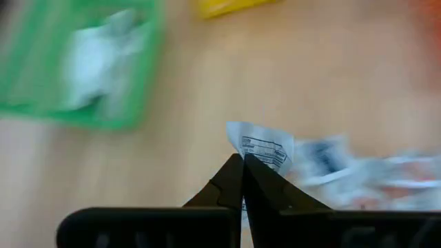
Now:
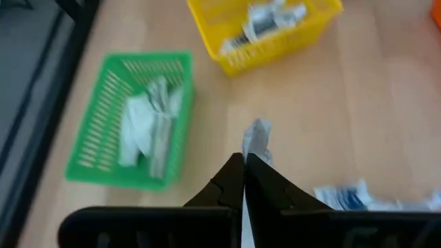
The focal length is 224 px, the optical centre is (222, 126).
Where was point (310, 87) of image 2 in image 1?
[289, 40]
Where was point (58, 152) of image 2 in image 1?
out of view
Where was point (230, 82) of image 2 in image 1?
[204, 26]
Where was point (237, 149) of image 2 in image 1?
[206, 98]
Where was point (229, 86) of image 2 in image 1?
[202, 30]
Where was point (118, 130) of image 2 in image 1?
[67, 66]
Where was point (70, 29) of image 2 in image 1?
out of view
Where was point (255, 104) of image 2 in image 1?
[230, 52]
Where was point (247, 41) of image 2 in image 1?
out of view
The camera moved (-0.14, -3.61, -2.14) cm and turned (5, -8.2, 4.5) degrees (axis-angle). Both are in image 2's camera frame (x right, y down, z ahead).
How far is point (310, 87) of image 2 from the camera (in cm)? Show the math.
In image 1: (289, 40)
Lens distortion: small
With the camera's turn undone = (289, 40) rotated by (-5, 8.2, -4.5) degrees = (316, 52)
Parallax in y = 52 - 87 = -35 px
Pixels from centre = 52 - 126 = -74 px
Depth = (focal length × move down - pixels from centre × move ahead) / parallax = (224 × (-3.61) - (-74) × (-2.14)) / (-35) = (-808.64 - 158.36) / (-35) = -967 / (-35) = 27.6 cm
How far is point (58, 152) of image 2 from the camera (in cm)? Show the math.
In image 1: out of view, so can't triangulate
Depth ≈ 30.0 cm
